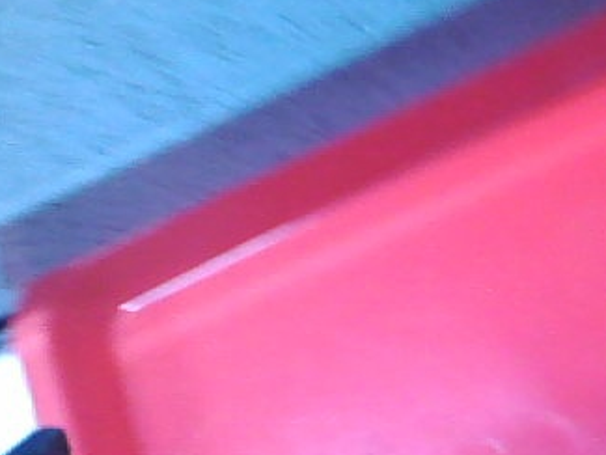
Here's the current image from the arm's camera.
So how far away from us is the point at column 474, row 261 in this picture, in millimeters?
approximately 318 mm
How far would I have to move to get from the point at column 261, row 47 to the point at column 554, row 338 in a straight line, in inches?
approximately 5.6 in
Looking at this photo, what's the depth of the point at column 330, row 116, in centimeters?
approximately 28.5 cm
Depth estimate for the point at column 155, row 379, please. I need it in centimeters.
approximately 33.9 cm
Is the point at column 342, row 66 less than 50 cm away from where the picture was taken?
yep
